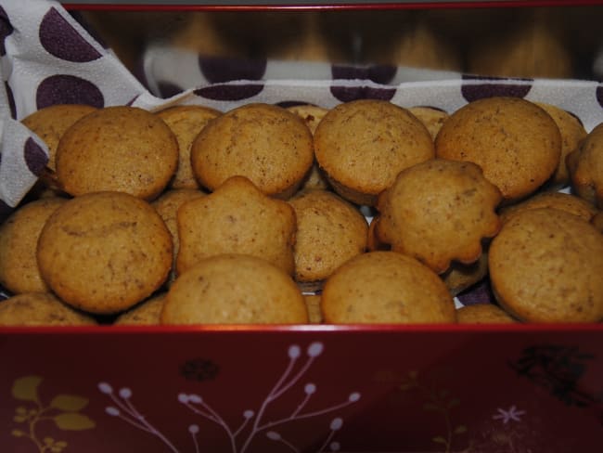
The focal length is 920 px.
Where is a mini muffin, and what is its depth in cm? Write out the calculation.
Location: (235, 293)
Opposite edges: (168, 293), (301, 295)
Apparent size = √((301 - 168)² + (295 - 293)²) = 133 px
True size ≈ 4.6 cm
Depth = focal length × true size / apparent size = 920 × 4.6 / 133 = 31.8 cm
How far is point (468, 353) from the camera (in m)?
0.300
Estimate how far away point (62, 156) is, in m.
0.373
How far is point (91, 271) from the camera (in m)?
0.334
